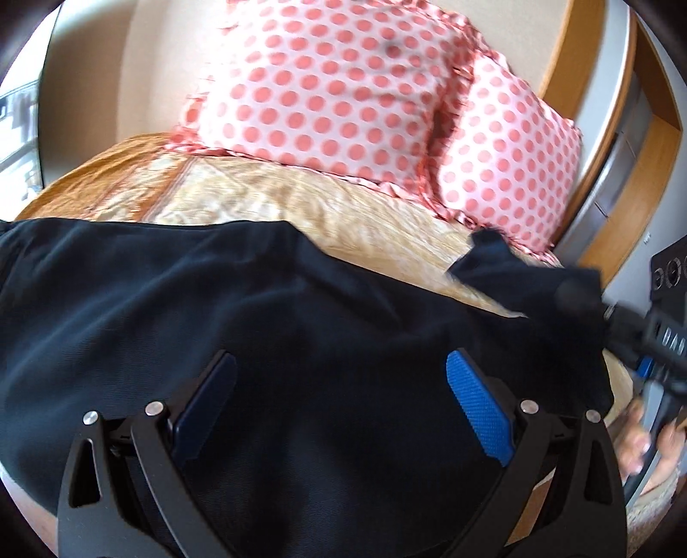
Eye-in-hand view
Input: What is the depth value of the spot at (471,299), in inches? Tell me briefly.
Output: The spot at (471,299) sits 11.5 in from the camera.
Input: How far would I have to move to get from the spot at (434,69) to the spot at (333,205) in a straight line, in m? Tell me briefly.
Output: The estimated distance from the spot at (333,205) to the spot at (434,69) is 0.348 m.
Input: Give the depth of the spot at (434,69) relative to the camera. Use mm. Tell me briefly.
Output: The spot at (434,69) sits 355 mm from the camera.
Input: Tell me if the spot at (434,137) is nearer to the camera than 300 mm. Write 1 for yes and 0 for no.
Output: 0
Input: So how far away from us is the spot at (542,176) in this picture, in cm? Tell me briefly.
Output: The spot at (542,176) has a depth from the camera of 42.4 cm.
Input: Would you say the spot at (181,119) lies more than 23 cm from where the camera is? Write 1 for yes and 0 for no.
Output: 1
